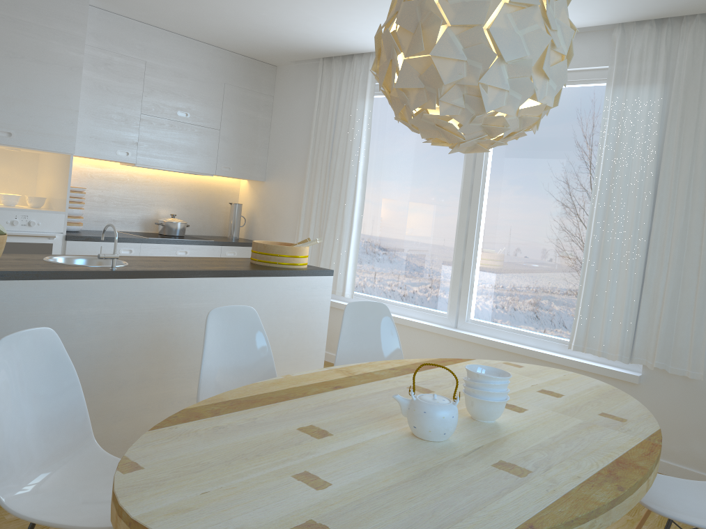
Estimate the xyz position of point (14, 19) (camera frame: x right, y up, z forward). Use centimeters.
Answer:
(-227, 165, 406)

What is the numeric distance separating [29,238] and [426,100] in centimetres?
359

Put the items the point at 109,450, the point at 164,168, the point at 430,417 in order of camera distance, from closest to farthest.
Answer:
1. the point at 430,417
2. the point at 109,450
3. the point at 164,168

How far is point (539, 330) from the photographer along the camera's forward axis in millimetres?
4346

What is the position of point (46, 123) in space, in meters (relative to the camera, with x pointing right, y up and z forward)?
(-2.17, 1.00, 4.31)

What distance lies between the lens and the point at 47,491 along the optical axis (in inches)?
71.5

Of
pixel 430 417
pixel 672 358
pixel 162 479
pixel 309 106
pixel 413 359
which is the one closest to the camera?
pixel 162 479

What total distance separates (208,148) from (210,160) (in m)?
0.11

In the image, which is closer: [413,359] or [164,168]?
[413,359]

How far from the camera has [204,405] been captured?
1879 millimetres

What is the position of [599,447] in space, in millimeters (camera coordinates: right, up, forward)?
(742, -549, 1892)

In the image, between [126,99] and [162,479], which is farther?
[126,99]

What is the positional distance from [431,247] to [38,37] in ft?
10.6

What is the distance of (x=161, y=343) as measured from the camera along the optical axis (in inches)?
126

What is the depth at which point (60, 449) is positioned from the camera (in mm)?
1939

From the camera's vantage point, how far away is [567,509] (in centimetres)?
145

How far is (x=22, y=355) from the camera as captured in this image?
6.01ft

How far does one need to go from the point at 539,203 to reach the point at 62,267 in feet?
10.1

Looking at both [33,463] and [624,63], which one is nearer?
[33,463]

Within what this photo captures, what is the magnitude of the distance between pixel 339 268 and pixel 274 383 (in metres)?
3.15

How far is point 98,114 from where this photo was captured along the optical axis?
4779mm

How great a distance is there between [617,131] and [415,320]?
204 centimetres

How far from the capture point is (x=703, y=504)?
2.26 meters
